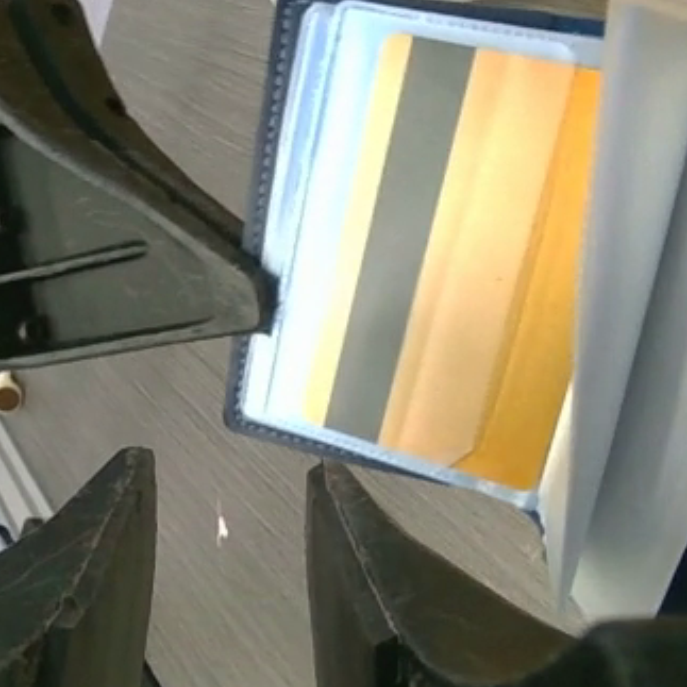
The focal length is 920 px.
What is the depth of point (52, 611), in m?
0.081
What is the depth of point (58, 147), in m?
0.220
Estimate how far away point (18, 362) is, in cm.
23.7
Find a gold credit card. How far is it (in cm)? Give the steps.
Position in the image: (445, 341)
Edge pixels: (422, 457), (505, 53)
Span in pixels = √((505 − 422)² + (457 − 53)²) = 412 px
Actual span ≈ 8.2 cm
Distance from the camera = focal length × actual span / span in pixels = 920 × 8.2 / 412 = 18.3 cm
